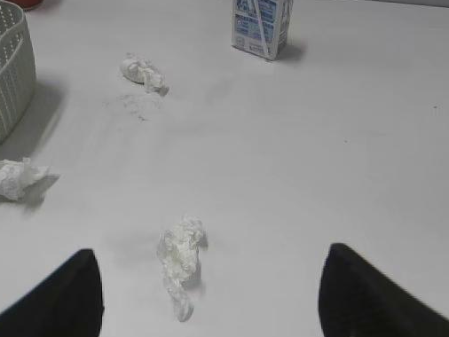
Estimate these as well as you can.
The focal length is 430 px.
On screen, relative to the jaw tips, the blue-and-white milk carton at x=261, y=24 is higher.
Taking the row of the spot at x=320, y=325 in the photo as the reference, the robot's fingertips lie above it.
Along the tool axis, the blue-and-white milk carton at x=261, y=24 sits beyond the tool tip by 0.437m.
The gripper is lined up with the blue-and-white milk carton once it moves 0.064m to the right and 0.041m up.
